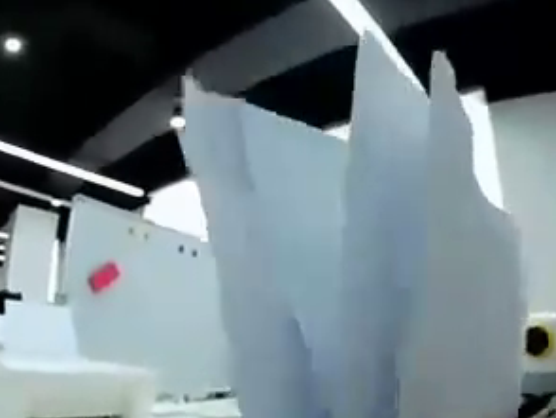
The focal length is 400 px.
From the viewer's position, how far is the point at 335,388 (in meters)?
0.074

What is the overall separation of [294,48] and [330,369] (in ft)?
9.435

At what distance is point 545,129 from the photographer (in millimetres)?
2125

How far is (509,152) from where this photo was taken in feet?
7.425

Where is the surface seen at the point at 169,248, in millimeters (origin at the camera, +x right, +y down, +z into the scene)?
(-403, 134, 1428)

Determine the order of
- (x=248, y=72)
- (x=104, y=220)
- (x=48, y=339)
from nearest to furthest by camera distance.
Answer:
(x=48, y=339)
(x=104, y=220)
(x=248, y=72)

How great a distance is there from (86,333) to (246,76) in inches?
94.10

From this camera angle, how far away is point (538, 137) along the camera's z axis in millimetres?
2149

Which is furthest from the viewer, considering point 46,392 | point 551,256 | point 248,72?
point 248,72

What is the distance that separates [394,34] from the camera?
7.862 feet

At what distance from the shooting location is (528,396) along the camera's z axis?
0.722ft

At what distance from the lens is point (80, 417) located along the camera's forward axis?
713 millimetres

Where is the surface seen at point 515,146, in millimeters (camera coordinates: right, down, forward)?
(1507, -451, 2246)

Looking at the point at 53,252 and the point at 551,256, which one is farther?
the point at 53,252

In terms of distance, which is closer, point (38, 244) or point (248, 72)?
point (248, 72)

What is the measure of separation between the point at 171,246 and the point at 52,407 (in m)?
0.830

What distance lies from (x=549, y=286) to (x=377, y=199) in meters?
2.350

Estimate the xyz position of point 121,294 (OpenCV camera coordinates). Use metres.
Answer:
(-0.521, 0.256, 1.217)

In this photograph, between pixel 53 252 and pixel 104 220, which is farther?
pixel 53 252

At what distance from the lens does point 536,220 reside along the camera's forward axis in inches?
79.44

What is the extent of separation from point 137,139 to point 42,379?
350.6 cm

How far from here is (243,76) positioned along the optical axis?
3006mm

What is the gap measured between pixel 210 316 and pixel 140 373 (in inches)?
28.44
